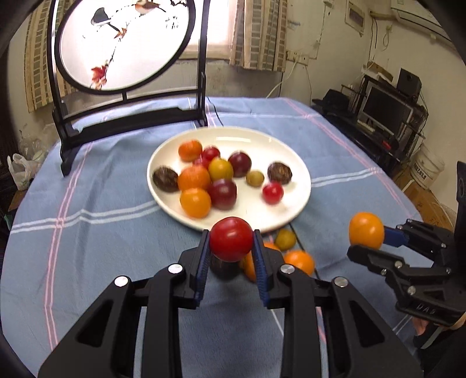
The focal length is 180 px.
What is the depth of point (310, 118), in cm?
53.9
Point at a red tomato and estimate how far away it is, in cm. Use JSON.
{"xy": [231, 238], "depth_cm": 10.1}
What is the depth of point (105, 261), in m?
0.168
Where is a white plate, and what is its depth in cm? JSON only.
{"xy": [287, 153], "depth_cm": 32.0}
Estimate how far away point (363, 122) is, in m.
0.893
